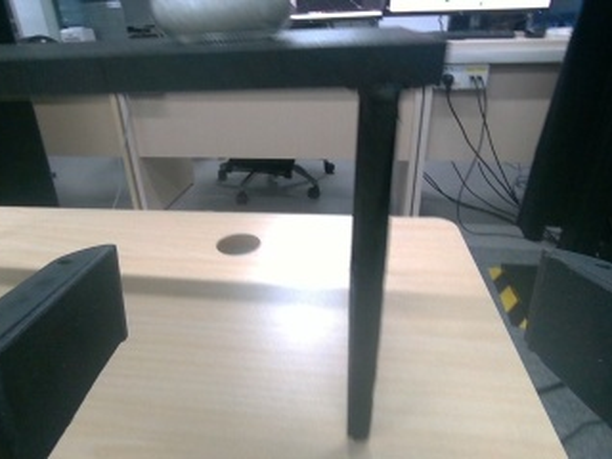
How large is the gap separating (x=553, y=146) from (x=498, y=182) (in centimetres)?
43.2

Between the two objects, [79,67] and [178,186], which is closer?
[79,67]

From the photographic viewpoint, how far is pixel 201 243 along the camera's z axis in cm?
38.1

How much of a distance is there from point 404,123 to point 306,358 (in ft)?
4.34

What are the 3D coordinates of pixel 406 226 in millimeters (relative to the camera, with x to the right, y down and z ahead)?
(96, -3, 407)

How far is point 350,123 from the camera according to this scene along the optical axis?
1.51 meters

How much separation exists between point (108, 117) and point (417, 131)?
1277 millimetres

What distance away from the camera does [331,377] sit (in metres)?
0.24

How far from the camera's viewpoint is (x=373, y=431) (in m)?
0.21

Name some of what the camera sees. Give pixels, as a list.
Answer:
- white-lid jar (220, 16)

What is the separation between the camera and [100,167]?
9.245ft

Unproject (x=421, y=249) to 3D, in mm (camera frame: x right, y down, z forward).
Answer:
(100, 17, 368)

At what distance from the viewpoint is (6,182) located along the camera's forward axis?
56.16 inches

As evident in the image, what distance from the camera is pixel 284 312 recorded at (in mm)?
290

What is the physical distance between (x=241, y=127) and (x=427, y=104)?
0.69 meters

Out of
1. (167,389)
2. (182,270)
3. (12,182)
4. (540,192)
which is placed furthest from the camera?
(12,182)

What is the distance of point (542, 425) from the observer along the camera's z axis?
0.21m

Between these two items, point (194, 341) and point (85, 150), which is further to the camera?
point (85, 150)
